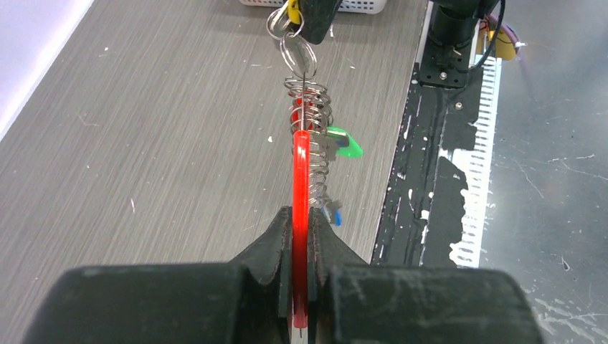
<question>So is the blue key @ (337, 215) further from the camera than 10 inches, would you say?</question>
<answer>yes</answer>
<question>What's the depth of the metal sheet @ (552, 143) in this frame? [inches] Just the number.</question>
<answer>16.7</answer>
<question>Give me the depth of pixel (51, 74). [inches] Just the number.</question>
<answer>24.4</answer>
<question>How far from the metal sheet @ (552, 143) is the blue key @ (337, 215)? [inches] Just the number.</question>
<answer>12.3</answer>
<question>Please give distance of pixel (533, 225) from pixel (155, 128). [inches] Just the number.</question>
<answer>23.1</answer>
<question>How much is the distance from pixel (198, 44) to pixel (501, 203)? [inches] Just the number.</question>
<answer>22.6</answer>
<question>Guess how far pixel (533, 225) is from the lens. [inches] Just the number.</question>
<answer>15.4</answer>
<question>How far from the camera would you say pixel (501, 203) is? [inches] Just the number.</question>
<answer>16.0</answer>
